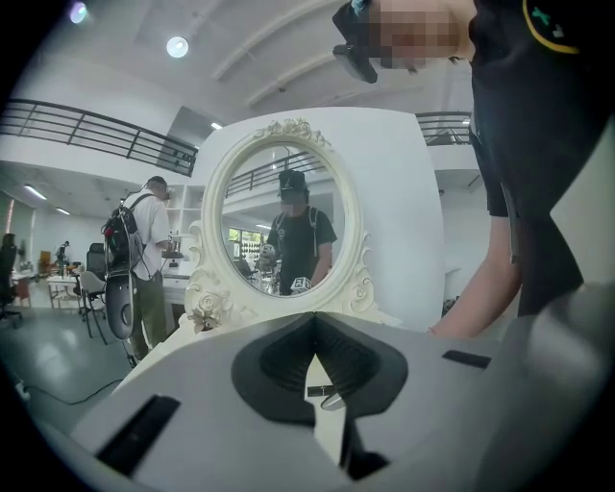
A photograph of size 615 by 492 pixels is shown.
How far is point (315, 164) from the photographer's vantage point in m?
0.563

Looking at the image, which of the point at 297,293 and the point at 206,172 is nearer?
the point at 297,293

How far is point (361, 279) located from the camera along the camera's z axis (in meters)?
0.537

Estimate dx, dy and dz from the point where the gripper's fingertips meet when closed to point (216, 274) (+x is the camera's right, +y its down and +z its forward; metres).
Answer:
(-0.281, 0.037, 0.269)

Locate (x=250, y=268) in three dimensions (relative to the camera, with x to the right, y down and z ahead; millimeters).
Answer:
(-203, 85, 470)

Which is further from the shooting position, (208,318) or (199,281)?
(199,281)

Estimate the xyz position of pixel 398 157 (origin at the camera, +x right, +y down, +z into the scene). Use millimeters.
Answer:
(547, -537, 735)

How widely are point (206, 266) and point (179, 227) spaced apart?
5.360ft

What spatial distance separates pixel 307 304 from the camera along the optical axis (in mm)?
463

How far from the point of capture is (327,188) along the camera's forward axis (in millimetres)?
576

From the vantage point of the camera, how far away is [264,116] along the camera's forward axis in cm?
147.9

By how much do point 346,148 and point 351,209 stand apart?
0.648 metres

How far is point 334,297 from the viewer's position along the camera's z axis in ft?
1.610

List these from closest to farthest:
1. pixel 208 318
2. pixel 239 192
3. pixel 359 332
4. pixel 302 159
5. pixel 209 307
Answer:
pixel 359 332, pixel 208 318, pixel 209 307, pixel 239 192, pixel 302 159

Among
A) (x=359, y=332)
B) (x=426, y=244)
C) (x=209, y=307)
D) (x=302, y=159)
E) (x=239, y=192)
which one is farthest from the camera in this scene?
(x=426, y=244)

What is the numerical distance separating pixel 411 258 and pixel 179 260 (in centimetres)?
251.8

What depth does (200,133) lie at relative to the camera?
2.985 metres

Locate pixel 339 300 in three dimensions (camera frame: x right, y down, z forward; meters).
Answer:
(0.109, 0.206, 0.500)

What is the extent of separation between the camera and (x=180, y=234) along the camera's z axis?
1379 millimetres

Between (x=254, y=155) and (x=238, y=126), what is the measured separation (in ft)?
7.360

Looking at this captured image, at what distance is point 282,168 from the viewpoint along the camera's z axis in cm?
53.5

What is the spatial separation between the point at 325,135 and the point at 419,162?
0.720m

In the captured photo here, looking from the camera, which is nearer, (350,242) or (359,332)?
(359,332)

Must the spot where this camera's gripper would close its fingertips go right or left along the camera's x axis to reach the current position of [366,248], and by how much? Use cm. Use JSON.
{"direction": "right", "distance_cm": 21.7}

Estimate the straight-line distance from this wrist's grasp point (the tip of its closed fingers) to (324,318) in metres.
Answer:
0.014

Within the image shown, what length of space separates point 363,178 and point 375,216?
261 millimetres

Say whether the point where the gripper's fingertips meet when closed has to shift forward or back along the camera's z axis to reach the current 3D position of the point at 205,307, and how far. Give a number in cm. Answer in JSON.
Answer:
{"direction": "forward", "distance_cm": 23.8}
